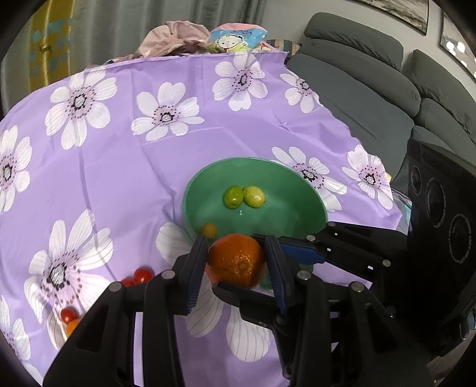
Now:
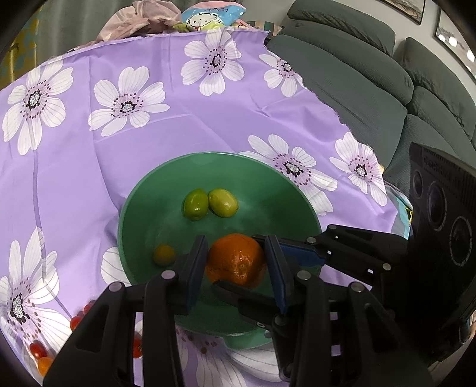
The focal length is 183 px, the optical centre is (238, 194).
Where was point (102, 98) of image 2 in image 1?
[144, 108]
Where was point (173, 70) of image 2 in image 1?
[205, 86]
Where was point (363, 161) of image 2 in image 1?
[372, 171]
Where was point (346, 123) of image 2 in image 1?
[356, 137]
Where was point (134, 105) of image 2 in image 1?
[172, 116]
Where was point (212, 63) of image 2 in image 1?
[239, 82]
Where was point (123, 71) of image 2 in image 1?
[161, 85]
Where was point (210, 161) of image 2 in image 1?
[246, 164]
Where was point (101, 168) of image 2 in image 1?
[151, 166]
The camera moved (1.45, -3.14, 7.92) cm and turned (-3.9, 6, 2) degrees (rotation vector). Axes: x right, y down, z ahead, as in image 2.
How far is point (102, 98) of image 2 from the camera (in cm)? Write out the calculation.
In image 1: (144, 108)
Lens distortion: too large to triangulate
Depth by eye ~ 33.7 cm
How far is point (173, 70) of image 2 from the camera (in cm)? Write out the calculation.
In image 1: (205, 86)
Lens distortion: too large to triangulate
Depth by eye ~ 44.4 cm
